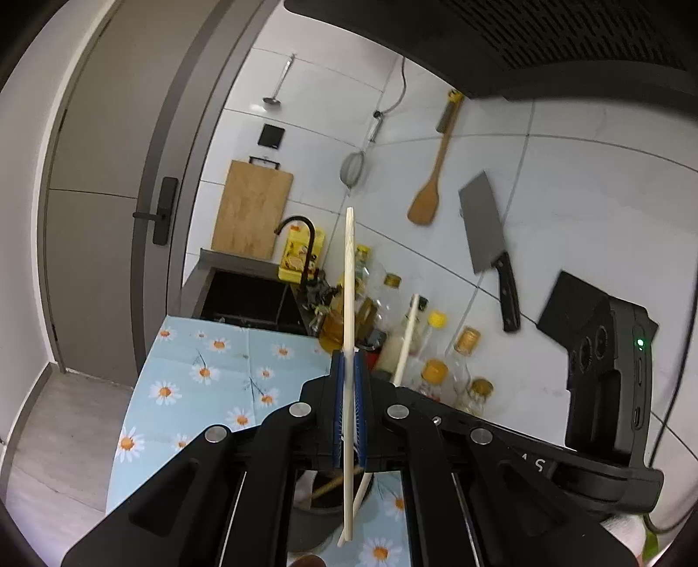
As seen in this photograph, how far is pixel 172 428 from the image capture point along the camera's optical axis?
307 mm

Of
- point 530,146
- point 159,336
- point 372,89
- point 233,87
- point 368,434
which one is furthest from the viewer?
point 372,89

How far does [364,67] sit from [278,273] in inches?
38.67

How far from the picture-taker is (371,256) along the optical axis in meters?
0.80

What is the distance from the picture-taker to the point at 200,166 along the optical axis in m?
0.85

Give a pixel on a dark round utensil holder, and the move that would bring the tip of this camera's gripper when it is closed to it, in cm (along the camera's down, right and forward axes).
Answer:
[321,521], offset (15.0, -2.4, 2.7)

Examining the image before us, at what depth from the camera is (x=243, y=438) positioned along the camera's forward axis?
0.231 feet

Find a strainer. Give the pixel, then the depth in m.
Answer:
(352,169), 0.914 m

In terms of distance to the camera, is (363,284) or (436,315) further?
(363,284)

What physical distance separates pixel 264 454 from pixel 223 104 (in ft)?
3.77

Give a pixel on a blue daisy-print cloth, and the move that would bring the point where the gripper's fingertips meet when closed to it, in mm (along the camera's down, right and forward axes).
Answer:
(210, 371), offset (121, -278, 333)

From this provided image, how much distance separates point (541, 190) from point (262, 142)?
943 mm

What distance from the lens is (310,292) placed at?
970 mm

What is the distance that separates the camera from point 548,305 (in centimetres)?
29.9

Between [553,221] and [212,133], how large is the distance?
3.602 ft

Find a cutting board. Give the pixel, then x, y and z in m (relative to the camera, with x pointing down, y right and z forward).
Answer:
(253, 209), at (-0.323, -0.379, 0.968)

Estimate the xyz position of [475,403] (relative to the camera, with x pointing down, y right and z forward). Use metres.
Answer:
(0.163, 0.181, 0.341)

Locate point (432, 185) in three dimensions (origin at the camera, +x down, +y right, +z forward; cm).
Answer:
(-24.8, 18.8, 57.2)

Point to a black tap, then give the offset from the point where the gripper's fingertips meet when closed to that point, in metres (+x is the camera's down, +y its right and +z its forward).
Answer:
(312, 238), offset (-0.227, -0.141, 0.826)

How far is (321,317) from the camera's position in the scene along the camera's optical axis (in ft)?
2.55

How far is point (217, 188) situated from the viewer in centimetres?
90.2

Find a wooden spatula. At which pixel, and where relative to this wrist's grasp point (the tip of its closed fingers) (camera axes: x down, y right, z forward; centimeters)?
[430,191], offset (-26.7, 18.3, 44.5)

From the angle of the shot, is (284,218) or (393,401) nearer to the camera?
(393,401)
